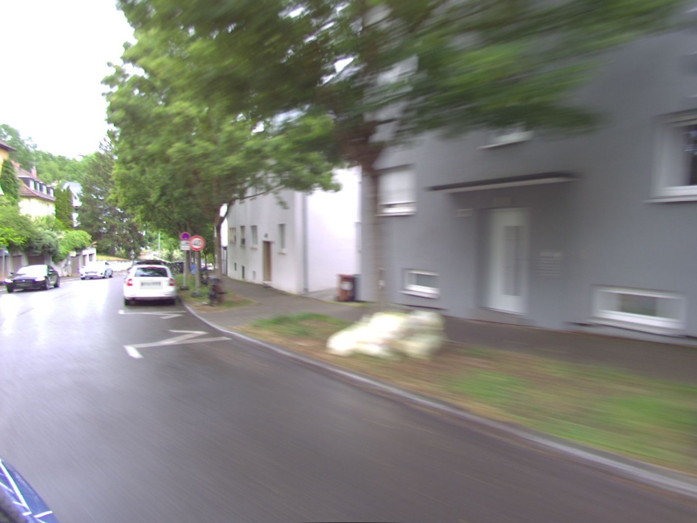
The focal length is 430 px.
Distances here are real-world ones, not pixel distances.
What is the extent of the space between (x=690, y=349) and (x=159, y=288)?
14824 mm

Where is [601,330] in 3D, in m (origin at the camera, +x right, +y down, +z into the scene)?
(4.16, 1.09, 7.11)

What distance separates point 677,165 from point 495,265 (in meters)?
3.48

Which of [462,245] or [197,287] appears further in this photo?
[197,287]

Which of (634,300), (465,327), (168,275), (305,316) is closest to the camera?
(634,300)

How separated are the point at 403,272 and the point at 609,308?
195 inches

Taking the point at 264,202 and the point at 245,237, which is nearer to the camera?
the point at 264,202

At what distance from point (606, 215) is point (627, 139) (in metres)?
1.16

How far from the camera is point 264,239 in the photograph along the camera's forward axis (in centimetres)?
2294

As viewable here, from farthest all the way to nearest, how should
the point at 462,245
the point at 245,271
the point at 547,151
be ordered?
the point at 245,271, the point at 462,245, the point at 547,151

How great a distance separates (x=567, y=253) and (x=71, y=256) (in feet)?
168

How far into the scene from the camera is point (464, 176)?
928 centimetres

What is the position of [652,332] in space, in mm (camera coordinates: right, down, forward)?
(4523, 1028, 6433)

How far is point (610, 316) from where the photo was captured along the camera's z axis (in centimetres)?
706

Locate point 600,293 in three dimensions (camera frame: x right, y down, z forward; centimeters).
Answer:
(412, 51, 705)

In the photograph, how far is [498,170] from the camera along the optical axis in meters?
8.56

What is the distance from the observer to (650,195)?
6.39 meters

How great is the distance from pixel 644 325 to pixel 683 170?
2292 mm

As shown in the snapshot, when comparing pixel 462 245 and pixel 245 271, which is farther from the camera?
pixel 245 271

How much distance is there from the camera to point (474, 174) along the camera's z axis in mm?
9051

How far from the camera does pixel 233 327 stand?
999 cm

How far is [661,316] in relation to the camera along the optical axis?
6.45 meters

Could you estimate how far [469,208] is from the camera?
9.14 metres
